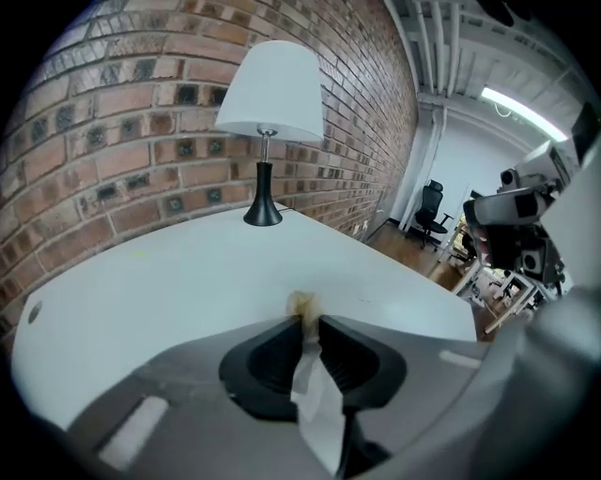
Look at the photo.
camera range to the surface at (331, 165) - 0.62 m
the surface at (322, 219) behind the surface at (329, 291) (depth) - 0.59 m
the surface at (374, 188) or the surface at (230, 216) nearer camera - the surface at (230, 216)
